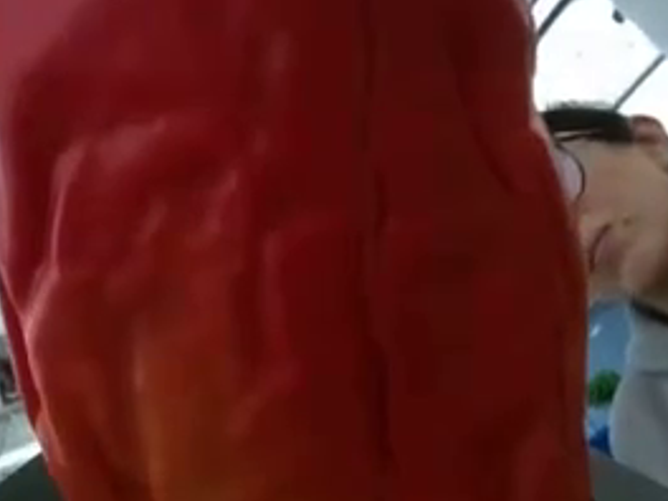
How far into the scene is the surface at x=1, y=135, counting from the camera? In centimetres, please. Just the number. 6.7
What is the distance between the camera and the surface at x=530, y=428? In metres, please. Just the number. 0.070
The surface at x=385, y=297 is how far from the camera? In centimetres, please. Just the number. 6.6
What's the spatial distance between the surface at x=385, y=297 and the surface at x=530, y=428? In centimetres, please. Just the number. 1.7
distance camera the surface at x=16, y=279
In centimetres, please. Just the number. 6.9
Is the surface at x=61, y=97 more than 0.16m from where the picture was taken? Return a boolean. False
